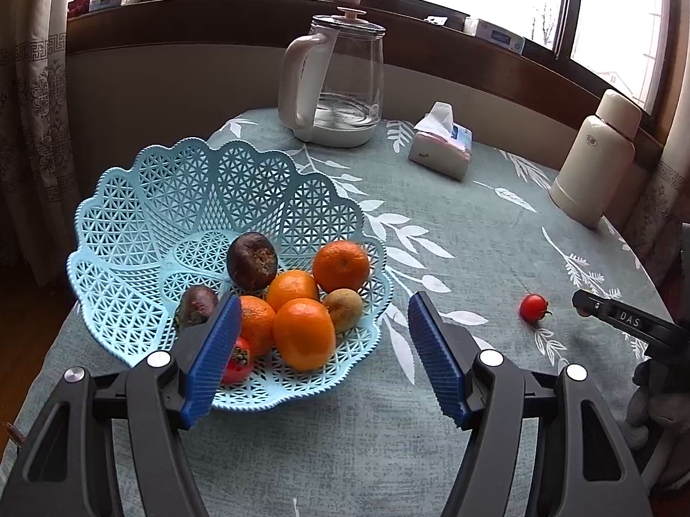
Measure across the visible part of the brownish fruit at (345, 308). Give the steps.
Physical size ≈ 2.7 cm
Edge pixels: (337, 289), (354, 327)
Size in the image = √((354 − 337)² + (327 − 289)²) = 42 px
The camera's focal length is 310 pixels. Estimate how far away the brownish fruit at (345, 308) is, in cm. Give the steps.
Depth = focal length × physical size / size in the image = 310 × 2.7 / 42 = 19.9 cm
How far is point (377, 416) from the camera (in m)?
0.165
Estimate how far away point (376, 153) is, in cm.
46.6
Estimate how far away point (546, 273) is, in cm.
30.2
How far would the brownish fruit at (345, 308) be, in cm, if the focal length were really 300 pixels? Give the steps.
Depth = focal length × physical size / size in the image = 300 × 2.7 / 42 = 19.3 cm
